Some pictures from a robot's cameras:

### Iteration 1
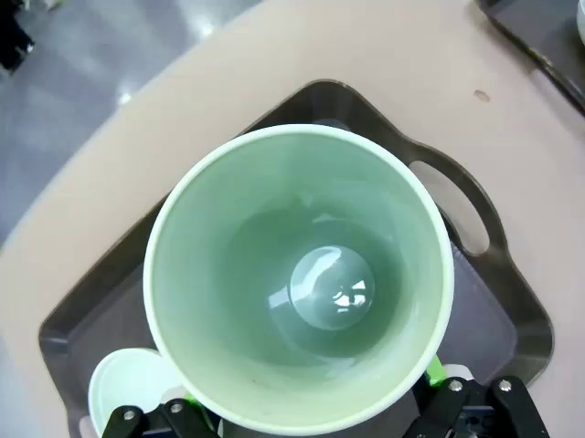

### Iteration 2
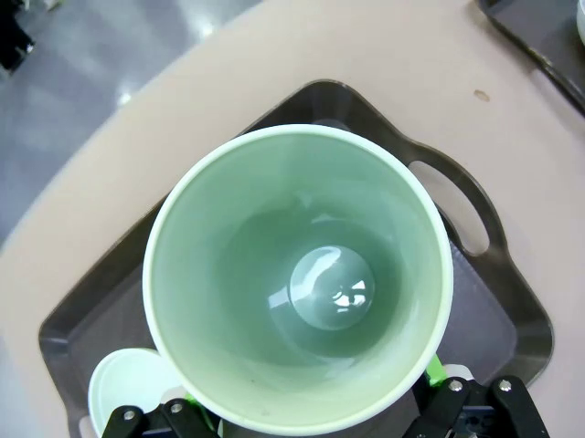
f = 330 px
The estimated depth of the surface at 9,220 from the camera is 123.8 cm.
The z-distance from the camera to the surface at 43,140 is 130.2 cm.
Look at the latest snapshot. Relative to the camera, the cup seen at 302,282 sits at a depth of 18.7 cm.
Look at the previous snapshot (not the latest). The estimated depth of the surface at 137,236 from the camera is 25.5 cm.
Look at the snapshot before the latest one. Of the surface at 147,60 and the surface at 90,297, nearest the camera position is the surface at 90,297.
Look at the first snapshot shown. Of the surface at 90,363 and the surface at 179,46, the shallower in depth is the surface at 90,363.
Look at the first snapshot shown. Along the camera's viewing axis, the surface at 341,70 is 27.9 cm out.
